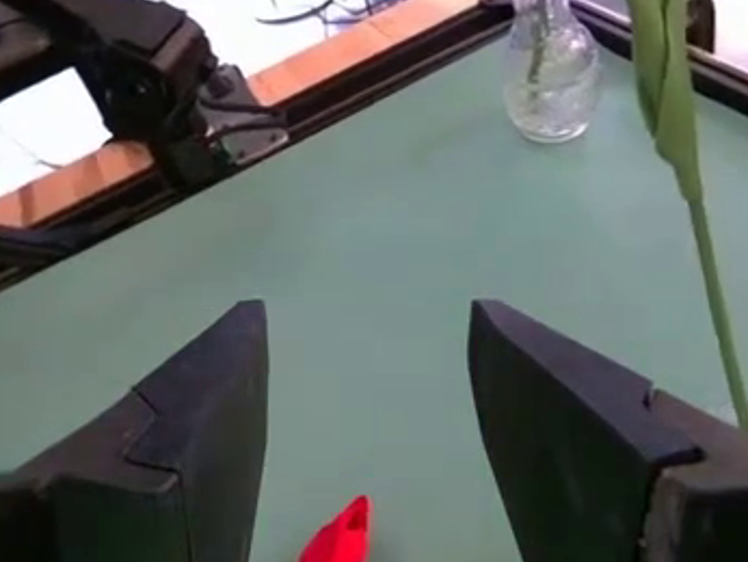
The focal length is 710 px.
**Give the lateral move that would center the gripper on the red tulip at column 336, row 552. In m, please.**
Left 0.003 meters.

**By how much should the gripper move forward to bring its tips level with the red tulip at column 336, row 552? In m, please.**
0.155 meters.

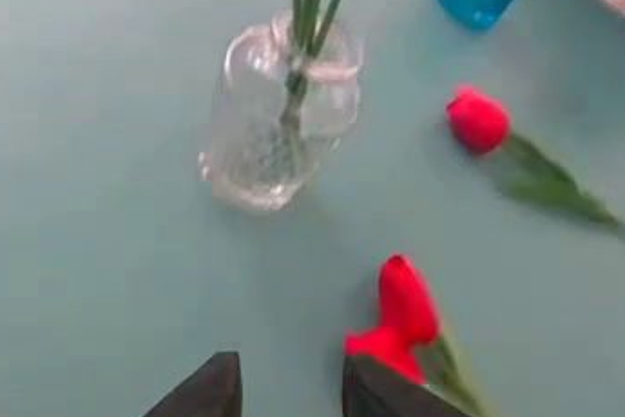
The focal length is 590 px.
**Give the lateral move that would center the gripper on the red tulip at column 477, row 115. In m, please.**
Right 0.146 meters.

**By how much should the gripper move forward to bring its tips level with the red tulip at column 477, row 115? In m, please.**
0.314 meters.

